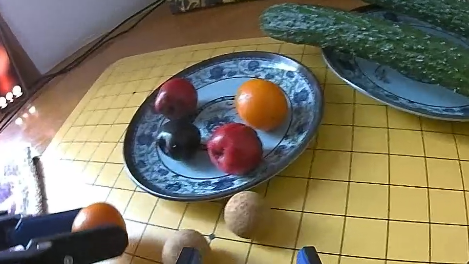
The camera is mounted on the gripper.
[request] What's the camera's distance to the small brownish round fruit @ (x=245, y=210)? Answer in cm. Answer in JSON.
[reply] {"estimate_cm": 14.6}
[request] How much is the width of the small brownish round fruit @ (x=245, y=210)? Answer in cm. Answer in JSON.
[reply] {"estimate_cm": 1.9}
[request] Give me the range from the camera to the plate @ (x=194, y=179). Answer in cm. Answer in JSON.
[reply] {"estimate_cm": 18.9}
